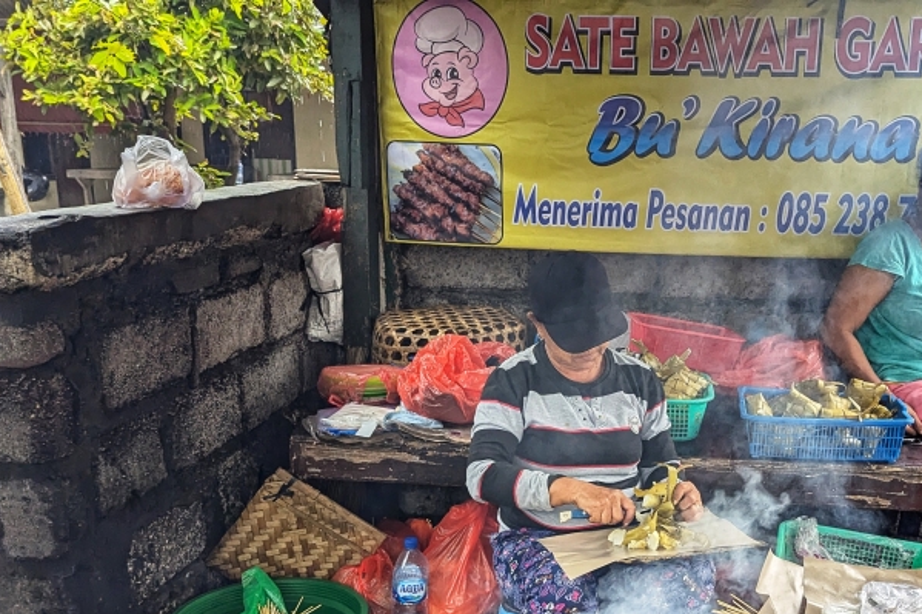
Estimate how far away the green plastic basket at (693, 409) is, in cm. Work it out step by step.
Opposite edges: (712, 384), (673, 441)
Real size ≈ 34.4 cm
Size in the image = √((712 - 673)² + (441 - 384)²) = 69 px
Focal length ≈ 960 px
Depth = focal length · real size / size in the image = 960 · 34.4 / 69 = 478.6 cm
